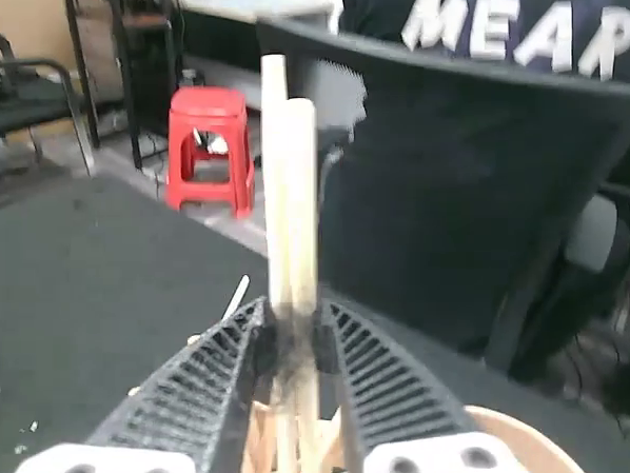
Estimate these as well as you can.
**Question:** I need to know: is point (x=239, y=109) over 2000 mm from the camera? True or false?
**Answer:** false

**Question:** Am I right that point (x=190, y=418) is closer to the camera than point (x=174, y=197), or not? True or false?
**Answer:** true

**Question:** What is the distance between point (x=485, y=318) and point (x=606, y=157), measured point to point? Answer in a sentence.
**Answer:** The actual distance between point (x=485, y=318) and point (x=606, y=157) is close to 280 mm.

